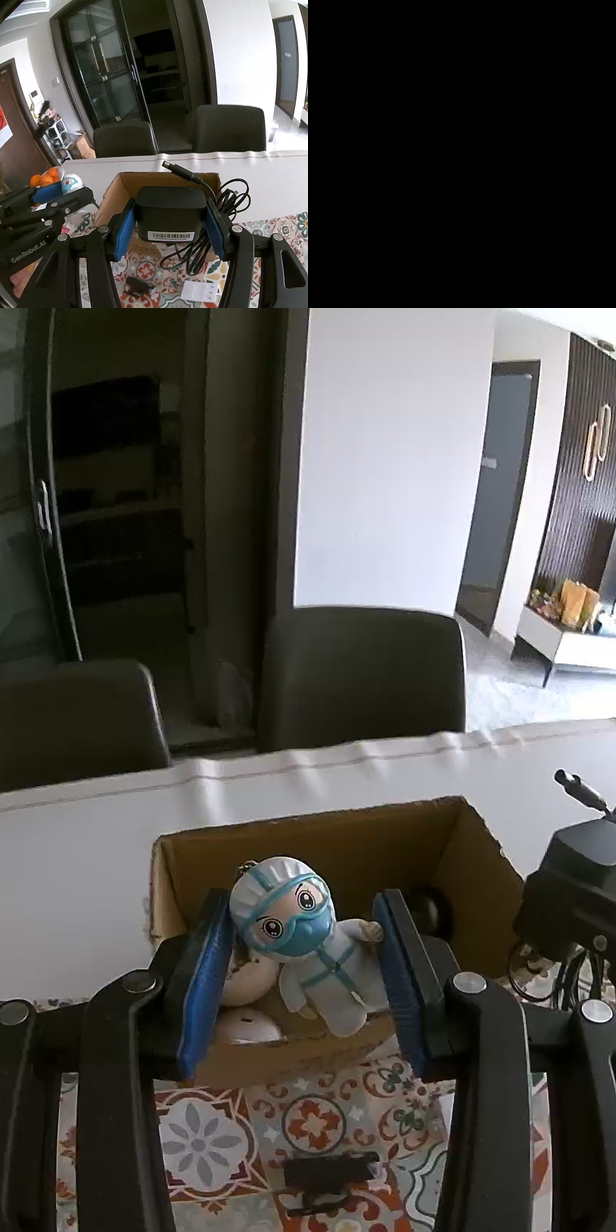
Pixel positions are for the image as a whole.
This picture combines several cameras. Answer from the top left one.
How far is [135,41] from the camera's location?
2.40m

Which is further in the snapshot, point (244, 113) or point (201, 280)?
point (244, 113)

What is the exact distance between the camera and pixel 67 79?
4.363ft

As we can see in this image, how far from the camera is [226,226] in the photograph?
6.8 centimetres

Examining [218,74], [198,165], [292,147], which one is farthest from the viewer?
[292,147]

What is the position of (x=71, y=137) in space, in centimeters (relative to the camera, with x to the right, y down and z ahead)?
(-107.2, -22.1, 166.6)

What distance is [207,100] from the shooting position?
4.523 ft

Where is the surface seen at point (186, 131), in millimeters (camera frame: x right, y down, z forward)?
(462, -327, 2092)

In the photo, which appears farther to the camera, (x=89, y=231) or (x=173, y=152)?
(x=173, y=152)

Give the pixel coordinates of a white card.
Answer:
[198, 289]

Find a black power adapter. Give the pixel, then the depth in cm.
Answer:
(171, 213), 9.5 cm

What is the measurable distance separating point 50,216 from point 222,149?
28.74 inches

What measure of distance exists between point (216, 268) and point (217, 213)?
0.926ft

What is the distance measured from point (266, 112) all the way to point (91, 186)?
1.56 metres

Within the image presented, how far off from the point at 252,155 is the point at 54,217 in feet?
1.96

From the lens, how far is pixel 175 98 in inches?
120.21

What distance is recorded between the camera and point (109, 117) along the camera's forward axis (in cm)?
168.8

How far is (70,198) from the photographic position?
116 mm

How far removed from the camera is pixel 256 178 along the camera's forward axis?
1.286ft
